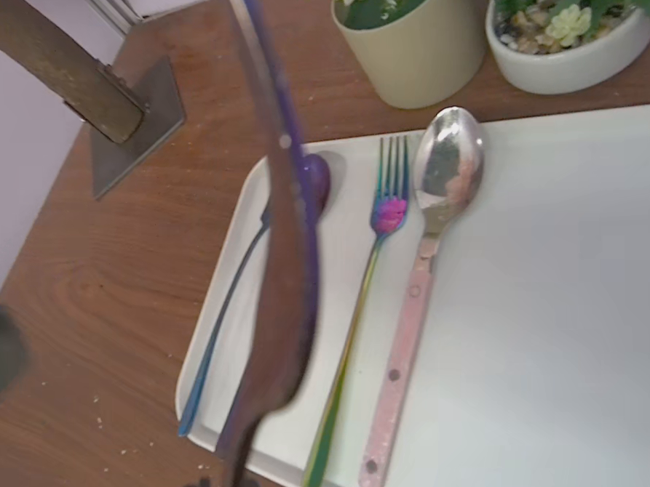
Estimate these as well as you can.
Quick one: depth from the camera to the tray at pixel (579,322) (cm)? 27.0 cm.
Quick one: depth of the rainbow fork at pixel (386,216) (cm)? 34.1 cm.
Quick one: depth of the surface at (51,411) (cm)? 43.6 cm.
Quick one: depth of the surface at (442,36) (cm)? 33.1 cm.
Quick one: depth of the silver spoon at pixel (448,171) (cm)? 32.3 cm.
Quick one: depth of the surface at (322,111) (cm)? 42.2 cm.
